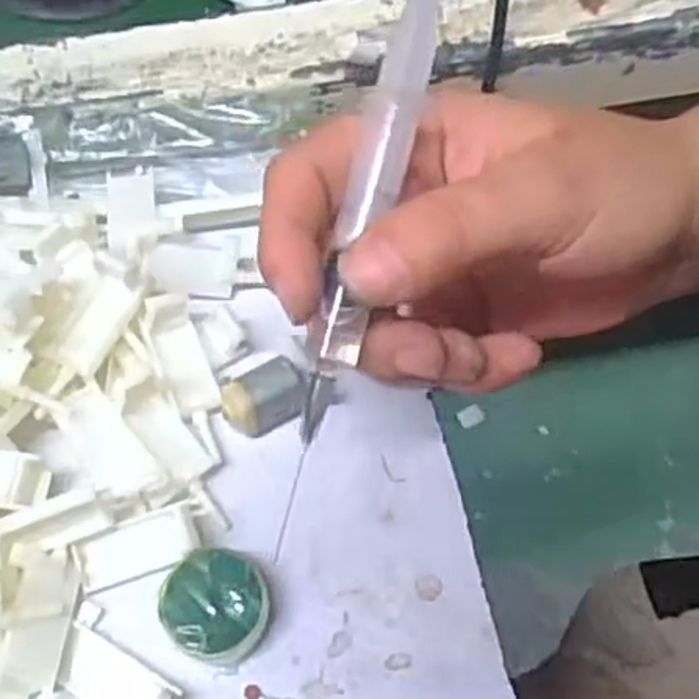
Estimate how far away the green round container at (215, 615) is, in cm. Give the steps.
Opposite edges: (214, 547), (214, 667)
Physical span ≈ 3.7 cm
Span in pixels = 667 - 547 = 120 px
Focal length ≈ 940 px
Depth = focal length * physical span / span in pixels = 940 * 3.7 / 120 = 29.0 cm
